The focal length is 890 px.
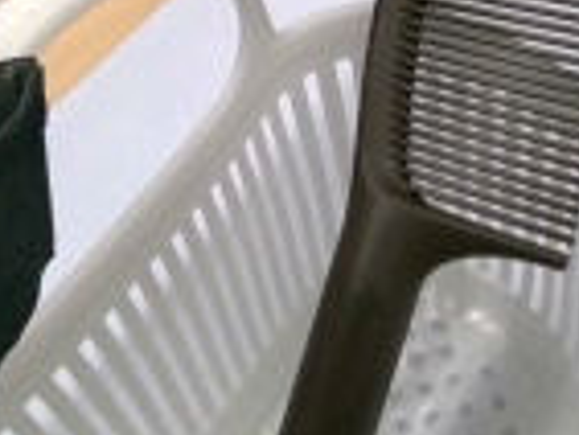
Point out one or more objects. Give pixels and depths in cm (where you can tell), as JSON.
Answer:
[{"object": "dark brown comb", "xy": [523, 30]}, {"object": "white slotted basket", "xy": [133, 313], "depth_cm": 17.8}]

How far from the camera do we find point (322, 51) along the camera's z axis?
0.193 m

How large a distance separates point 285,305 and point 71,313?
0.067 m

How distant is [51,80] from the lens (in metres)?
0.341

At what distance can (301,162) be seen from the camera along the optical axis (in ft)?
0.689

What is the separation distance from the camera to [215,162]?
0.605 ft

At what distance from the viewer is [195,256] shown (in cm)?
18.9

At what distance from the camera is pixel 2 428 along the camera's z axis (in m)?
0.161

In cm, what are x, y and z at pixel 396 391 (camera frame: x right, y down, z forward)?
(2.8, 4.4, 23.5)

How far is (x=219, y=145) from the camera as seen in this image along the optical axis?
0.185 meters

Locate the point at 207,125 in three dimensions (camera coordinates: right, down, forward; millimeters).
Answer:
(-17, -19, 182)

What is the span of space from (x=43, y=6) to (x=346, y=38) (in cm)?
7.9

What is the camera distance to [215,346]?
0.205 m
